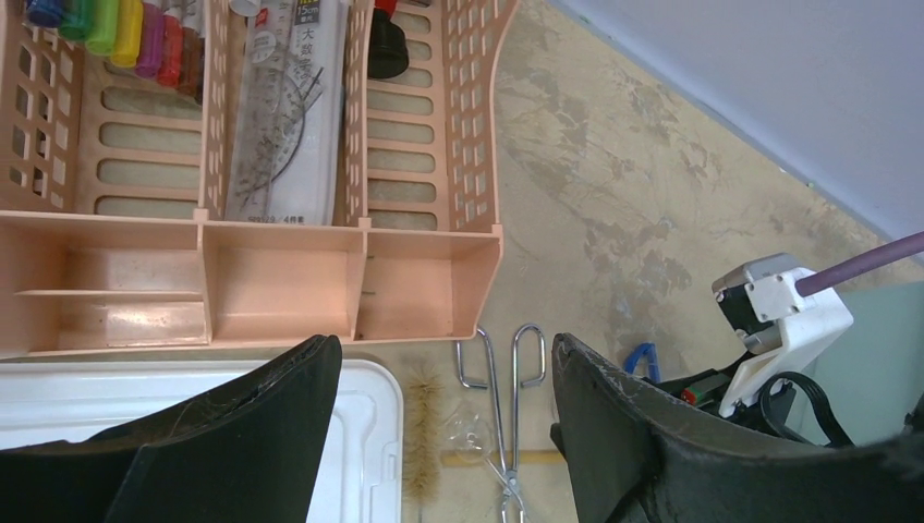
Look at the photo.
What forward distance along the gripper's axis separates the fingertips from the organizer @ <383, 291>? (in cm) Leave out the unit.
13.5
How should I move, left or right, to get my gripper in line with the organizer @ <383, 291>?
left
